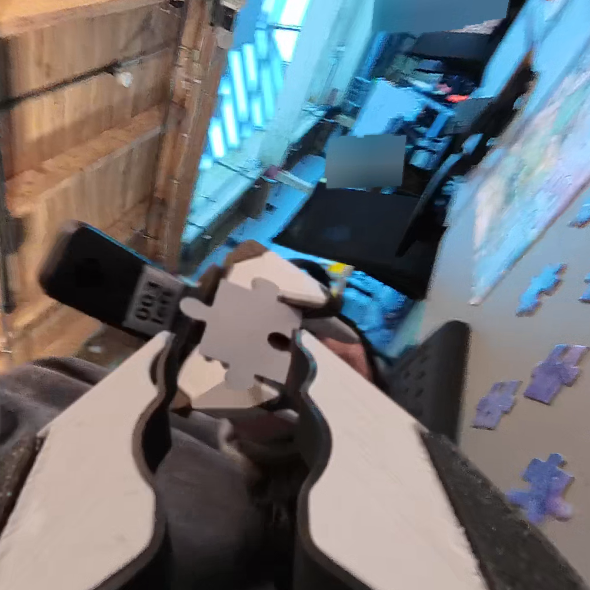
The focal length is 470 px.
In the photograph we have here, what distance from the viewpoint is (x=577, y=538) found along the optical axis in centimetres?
16.9

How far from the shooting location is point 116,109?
4863 millimetres

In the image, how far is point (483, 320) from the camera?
1.284 feet

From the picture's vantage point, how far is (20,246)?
154.13 inches

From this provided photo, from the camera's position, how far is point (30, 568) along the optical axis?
0.188 ft

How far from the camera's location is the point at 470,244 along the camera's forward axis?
0.577m

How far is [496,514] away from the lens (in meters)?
0.076

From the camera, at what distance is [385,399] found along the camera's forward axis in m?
0.103

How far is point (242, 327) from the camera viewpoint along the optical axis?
0.511 feet
